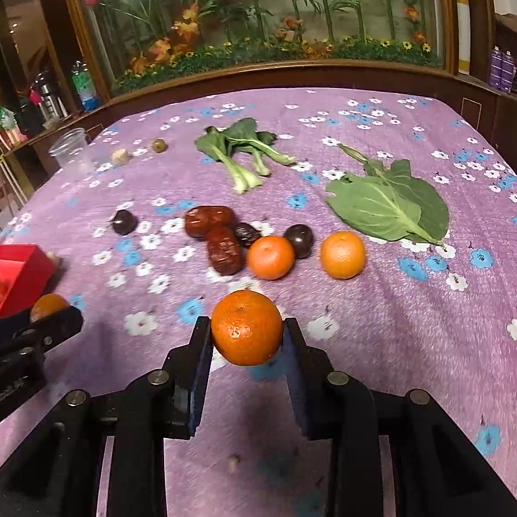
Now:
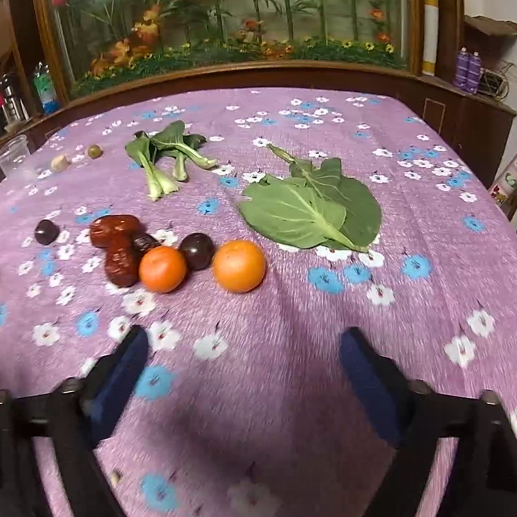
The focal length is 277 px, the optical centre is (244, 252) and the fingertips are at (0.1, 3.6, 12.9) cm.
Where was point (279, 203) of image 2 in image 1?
[365, 199]
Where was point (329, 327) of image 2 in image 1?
[421, 308]
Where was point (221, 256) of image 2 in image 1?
[331, 245]
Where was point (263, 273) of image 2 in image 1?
[364, 262]
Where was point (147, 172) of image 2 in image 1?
[228, 166]
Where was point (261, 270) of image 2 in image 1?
[363, 259]
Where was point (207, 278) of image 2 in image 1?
[310, 266]
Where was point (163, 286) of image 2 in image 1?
[274, 273]
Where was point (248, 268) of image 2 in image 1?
[355, 257]
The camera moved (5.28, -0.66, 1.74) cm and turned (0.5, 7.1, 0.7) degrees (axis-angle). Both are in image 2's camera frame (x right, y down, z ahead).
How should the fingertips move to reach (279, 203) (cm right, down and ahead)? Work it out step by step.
Match in image 1: (365, 199)
Lens distortion: too large to triangulate
Estimated depth ≈ 23.2 cm
Right of the camera = (x − centre x) × depth / focal length = (279 − 244) × 23.2 / 277 = 2.9 cm
Down from the camera = (y − centre y) × depth / focal length = (203 − 252) × 23.2 / 277 = -4.1 cm
Offset = (right, down, depth) − fingertips = (2.9, -4.1, 23.2) − (0.1, 3.6, 12.9) = (2.8, -7.7, 10.3) cm
Between the fingers? no
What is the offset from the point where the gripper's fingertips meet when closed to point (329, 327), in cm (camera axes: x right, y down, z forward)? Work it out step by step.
Match in image 1: (421, 308)
Lens distortion: too large to triangulate
Estimated depth ≈ 16.3 cm
Right of the camera ≈ 5.3 cm
Down from the camera ≈ 4.7 cm
Offset = (right, down, depth) − fingertips = (5.3, 4.7, 16.3) − (0.1, 3.6, 12.9) = (5.2, 1.1, 3.4) cm
Between the fingers? no
